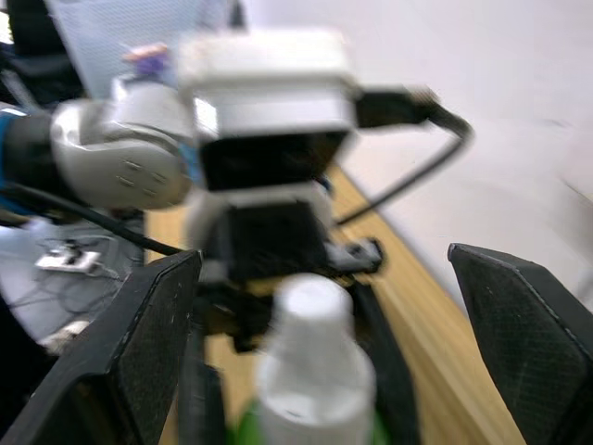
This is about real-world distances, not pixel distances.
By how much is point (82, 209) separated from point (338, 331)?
175 mm

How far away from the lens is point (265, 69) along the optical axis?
0.090 meters

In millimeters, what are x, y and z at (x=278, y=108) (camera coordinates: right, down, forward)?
(-5, -30, 93)

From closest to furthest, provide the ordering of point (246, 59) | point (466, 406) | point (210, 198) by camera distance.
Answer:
point (246, 59)
point (210, 198)
point (466, 406)

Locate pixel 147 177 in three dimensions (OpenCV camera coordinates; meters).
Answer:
(-0.081, -0.024, 0.194)

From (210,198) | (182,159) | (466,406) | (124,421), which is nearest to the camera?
(124,421)

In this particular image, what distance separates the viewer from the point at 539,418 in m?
0.066

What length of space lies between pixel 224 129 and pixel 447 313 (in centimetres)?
30.5

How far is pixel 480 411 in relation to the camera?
266mm

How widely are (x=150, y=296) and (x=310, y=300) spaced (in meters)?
0.033

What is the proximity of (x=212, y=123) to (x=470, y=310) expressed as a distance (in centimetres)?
8.3

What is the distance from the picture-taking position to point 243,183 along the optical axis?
0.126 meters

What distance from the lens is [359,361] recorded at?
0.291 ft

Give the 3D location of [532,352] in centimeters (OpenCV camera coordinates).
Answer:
(4.5, 2.5, 6.8)

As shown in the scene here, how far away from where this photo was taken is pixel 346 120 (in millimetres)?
96

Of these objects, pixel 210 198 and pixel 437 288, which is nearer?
pixel 210 198

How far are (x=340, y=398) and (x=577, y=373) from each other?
48 millimetres

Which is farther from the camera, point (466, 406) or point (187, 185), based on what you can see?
point (466, 406)

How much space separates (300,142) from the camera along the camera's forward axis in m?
0.101

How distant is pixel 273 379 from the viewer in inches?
3.41

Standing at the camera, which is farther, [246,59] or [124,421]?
[246,59]

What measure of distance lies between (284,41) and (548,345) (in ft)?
0.293

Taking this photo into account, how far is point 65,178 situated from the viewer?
0.192 m
